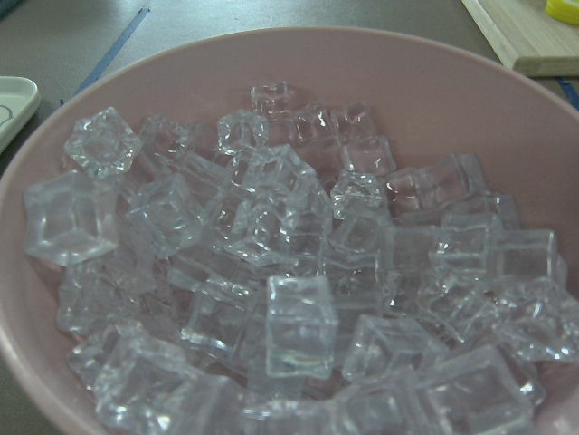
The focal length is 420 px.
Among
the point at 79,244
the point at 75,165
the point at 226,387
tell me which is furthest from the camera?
the point at 75,165

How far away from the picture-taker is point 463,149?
205mm

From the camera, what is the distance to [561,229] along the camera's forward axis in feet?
0.53

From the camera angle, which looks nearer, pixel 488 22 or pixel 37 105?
pixel 37 105

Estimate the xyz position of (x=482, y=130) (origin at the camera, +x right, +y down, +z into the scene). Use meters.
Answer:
(0.090, -0.042, 0.197)

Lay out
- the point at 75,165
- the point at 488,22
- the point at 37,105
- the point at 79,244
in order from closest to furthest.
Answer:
the point at 79,244 < the point at 75,165 < the point at 37,105 < the point at 488,22

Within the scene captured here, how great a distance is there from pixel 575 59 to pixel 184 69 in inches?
12.73

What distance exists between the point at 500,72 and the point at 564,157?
1.91 inches

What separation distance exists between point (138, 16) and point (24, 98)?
6.88 inches

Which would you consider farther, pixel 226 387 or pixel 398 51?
pixel 398 51

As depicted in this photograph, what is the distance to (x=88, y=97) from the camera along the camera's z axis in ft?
0.58

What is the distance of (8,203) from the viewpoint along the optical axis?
137 mm

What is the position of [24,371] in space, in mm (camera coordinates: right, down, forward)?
(-63, 36, 99)

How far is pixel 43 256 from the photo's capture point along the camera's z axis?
0.13 meters

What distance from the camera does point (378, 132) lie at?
223mm

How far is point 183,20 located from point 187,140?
11.84 inches

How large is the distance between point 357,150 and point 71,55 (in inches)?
12.81

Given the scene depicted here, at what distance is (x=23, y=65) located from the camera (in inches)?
15.24

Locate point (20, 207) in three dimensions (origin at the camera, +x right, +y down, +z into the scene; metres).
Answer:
(-0.091, -0.004, 0.141)

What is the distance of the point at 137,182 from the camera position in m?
0.18

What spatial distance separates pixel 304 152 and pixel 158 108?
0.07 meters

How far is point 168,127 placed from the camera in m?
0.20

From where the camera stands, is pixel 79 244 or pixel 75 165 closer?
pixel 79 244
